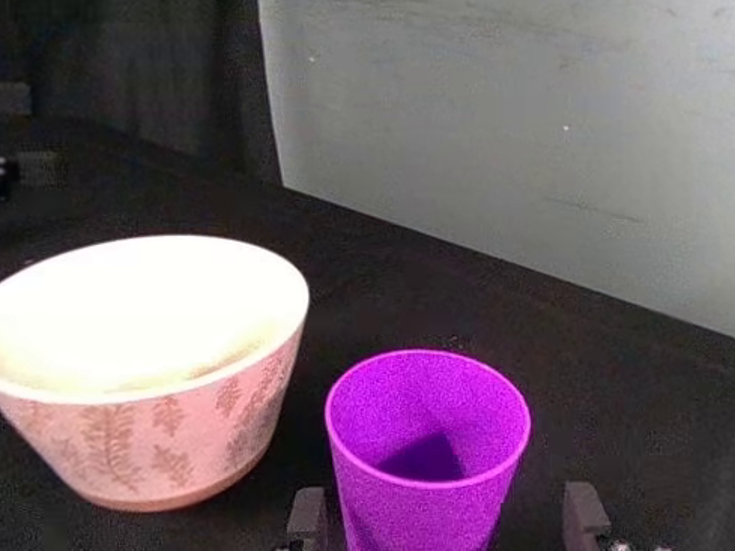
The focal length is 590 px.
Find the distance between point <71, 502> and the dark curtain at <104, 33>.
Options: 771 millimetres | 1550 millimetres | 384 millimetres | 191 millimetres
771 millimetres
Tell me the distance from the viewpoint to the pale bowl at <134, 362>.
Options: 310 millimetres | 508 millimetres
310 millimetres
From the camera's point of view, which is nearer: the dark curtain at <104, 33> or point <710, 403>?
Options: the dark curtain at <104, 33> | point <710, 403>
point <710, 403>
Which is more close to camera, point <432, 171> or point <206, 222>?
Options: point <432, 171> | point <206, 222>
point <206, 222>
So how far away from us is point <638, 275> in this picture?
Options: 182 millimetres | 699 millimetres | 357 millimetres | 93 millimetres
699 millimetres
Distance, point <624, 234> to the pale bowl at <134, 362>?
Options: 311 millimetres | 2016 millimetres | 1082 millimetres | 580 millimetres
580 millimetres
